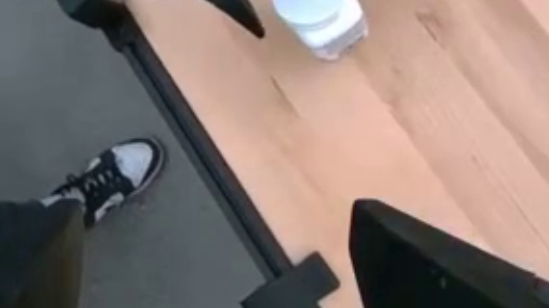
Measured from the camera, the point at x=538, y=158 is 38 cm away.
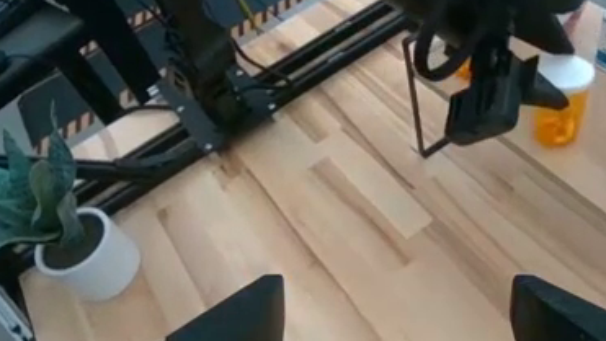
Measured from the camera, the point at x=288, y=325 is 58 cm away.
